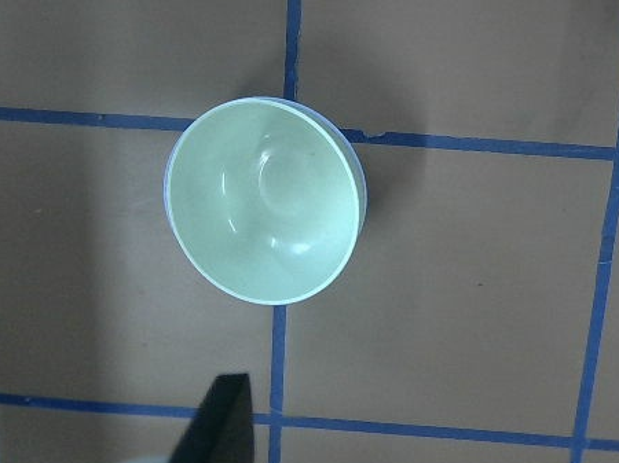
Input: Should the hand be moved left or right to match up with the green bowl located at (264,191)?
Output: left
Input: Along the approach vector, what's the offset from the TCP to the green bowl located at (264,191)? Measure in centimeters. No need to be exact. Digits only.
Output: 32
